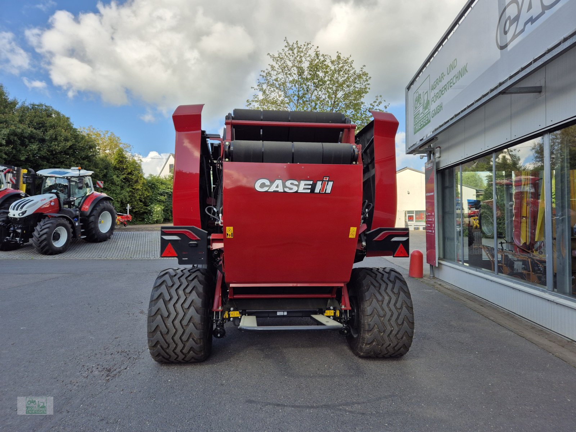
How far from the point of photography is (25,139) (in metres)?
18.8

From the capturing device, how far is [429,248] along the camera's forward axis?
8.74 meters

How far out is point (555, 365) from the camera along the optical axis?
11.9ft

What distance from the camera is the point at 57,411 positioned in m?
2.73

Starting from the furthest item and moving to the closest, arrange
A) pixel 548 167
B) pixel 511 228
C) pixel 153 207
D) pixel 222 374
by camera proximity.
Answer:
pixel 153 207, pixel 511 228, pixel 548 167, pixel 222 374

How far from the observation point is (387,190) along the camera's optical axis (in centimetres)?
359

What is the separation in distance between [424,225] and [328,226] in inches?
1361

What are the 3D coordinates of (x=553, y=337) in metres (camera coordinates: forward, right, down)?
(4.46, 3.36, 1.54)

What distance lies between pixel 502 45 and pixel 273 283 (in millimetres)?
4553

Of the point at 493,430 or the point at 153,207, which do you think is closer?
the point at 493,430

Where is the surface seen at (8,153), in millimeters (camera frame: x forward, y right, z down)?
(18031, -14308, -3211)

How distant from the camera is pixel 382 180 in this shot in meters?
3.57

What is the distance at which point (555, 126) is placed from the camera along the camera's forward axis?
15.0 feet

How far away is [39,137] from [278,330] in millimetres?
21533

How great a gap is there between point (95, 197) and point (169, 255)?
488 inches

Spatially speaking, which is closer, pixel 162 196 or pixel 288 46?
pixel 288 46

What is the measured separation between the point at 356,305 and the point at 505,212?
407 cm

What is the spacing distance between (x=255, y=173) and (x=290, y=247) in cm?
75

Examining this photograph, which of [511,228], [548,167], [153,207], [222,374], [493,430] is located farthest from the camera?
[153,207]

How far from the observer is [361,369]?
11.4 feet

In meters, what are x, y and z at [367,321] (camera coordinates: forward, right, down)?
(3.49, 0.79, 1.05)

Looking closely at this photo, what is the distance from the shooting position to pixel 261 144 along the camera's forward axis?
3.00m

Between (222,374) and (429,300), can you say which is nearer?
(222,374)
